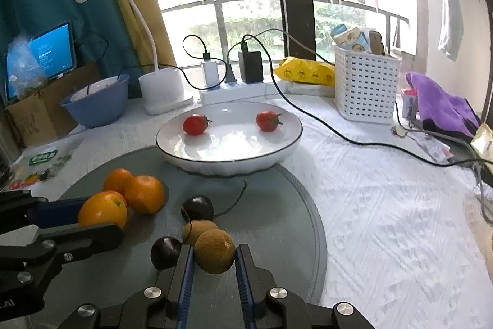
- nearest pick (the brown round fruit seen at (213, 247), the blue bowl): The brown round fruit.
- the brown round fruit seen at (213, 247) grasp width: 21 mm.
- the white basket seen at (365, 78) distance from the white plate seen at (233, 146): 228 mm.
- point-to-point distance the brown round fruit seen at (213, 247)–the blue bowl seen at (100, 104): 392 mm.
